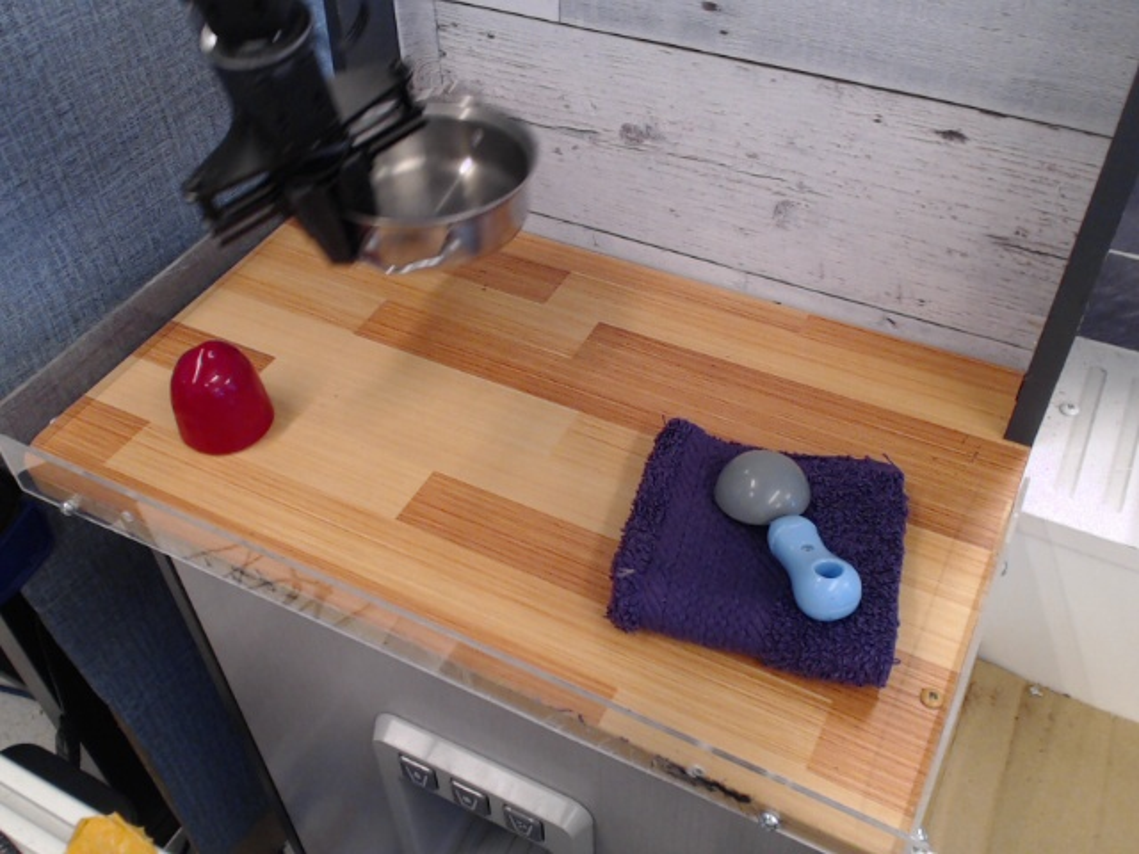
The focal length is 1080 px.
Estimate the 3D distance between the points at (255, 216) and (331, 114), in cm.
5.2
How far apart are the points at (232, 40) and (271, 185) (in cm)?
6.8
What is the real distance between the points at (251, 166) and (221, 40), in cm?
5.1
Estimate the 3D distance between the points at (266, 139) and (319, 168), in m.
0.02
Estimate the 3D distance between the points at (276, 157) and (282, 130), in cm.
1.2
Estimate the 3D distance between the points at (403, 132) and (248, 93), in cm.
7.4
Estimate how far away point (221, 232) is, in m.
0.43
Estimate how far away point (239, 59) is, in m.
0.38
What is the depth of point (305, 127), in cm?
41.3
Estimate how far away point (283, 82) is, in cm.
39.5
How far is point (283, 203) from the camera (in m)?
0.44
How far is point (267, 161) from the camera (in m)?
0.41
